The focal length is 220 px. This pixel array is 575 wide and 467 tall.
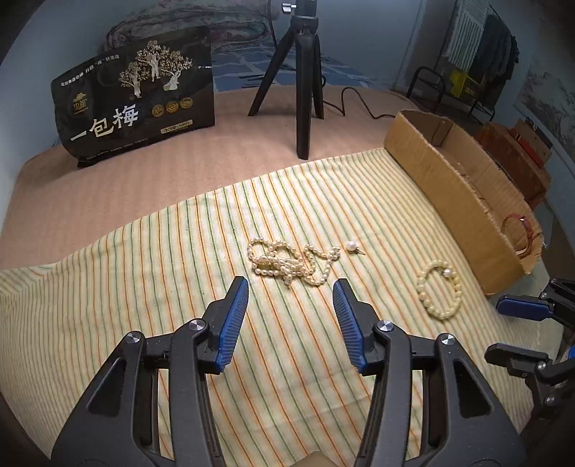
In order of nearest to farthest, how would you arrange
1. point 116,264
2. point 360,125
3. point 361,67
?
point 116,264 → point 360,125 → point 361,67

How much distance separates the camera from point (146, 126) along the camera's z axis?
228 mm

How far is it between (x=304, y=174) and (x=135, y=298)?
0.200 m

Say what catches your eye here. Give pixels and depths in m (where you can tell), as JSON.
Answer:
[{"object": "striped cloth", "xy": [151, 272], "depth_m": 0.150}, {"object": "pearl necklace", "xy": [288, 262]}]

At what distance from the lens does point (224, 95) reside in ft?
1.138

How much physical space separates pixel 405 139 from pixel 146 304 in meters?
0.321

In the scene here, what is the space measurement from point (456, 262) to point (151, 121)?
40.2cm

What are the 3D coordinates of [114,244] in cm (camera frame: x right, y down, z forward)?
(-15.7, 1.6, 15.5)

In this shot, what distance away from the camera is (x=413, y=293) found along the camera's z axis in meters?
0.164

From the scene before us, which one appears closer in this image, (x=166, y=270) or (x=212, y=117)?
(x=166, y=270)

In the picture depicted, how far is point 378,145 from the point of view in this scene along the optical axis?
0.979 ft

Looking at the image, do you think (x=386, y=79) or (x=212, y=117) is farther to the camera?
(x=386, y=79)

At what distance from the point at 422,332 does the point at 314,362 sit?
95 mm

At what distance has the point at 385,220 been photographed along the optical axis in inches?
8.16

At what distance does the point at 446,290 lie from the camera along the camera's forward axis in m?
0.167

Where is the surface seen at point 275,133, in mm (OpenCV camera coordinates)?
(-16, -129, 285)

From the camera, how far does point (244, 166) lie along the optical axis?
0.770ft

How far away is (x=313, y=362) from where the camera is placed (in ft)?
0.423
